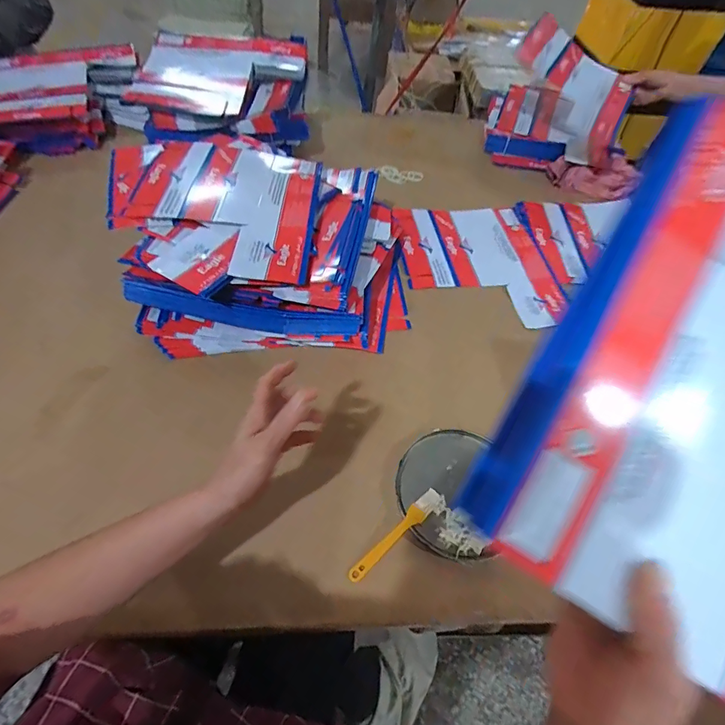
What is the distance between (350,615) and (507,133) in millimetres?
1120

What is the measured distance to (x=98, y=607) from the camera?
12.77 inches

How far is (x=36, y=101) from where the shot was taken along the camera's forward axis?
0.877m

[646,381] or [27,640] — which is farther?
[27,640]

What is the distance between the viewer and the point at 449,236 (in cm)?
84.8

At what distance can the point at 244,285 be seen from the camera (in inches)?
22.88

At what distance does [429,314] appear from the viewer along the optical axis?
72.0 cm

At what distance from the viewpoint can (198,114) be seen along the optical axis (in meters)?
0.897

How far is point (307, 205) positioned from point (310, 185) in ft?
0.195

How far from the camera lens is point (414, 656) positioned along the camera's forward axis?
72.3 cm

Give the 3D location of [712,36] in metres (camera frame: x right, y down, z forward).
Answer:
(1.498, -1.393, 1.729)

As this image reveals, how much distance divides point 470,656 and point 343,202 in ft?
3.672

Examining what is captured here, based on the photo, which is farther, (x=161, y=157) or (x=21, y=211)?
(x=21, y=211)

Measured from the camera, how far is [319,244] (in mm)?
633

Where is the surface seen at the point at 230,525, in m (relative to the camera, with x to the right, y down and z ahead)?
(-0.159, 0.195, 0.486)

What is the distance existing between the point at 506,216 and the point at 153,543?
2.899 ft

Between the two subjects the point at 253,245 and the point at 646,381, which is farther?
the point at 253,245

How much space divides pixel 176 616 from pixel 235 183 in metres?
0.637

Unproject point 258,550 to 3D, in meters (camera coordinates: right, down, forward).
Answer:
(-0.122, 0.221, 0.476)

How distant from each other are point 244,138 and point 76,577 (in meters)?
0.817

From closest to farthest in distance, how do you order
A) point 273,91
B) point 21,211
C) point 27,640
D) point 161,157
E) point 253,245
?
point 27,640 → point 253,245 → point 161,157 → point 21,211 → point 273,91

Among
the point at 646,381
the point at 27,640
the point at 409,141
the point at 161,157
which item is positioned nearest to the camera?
the point at 646,381

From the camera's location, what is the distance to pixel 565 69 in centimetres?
94.8
